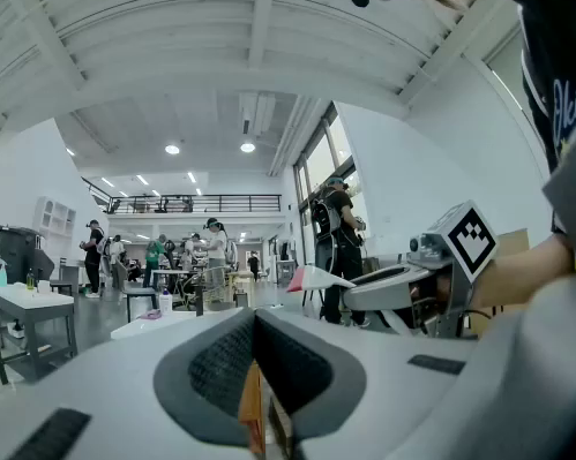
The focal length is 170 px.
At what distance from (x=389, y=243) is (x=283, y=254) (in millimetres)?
3991

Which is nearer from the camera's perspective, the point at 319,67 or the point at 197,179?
the point at 319,67

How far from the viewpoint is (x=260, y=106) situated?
13.713 feet

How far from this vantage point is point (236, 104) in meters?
4.363

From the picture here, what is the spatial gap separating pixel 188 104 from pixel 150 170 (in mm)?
3435

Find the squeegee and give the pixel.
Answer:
(320,277)

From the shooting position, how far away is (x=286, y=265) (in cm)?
571.3

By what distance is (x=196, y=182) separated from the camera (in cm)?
674.1

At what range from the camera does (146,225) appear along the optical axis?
16.291 ft

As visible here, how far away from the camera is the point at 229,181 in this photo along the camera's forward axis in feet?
22.013

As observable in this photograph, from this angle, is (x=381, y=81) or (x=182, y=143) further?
(x=182, y=143)

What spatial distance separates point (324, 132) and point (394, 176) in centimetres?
262.7

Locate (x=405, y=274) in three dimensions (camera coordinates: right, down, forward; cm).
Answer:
(14.0, 5.3, 19.1)

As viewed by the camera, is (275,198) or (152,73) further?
(275,198)

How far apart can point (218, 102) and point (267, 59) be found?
4.190 metres

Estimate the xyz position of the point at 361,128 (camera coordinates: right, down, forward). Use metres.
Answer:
(1.301, -1.668, 2.629)

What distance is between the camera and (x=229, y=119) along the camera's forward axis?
486.9 cm

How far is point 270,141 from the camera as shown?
5.916m
